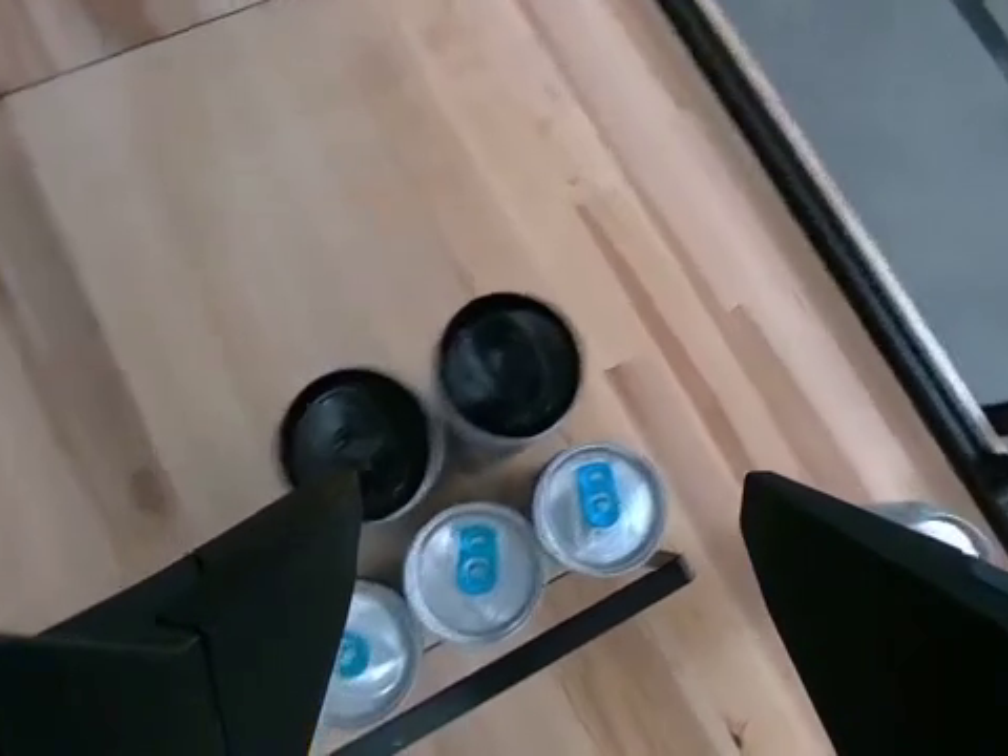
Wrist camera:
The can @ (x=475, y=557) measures 5.1 cm across.
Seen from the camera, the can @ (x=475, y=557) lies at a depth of 25.3 cm.
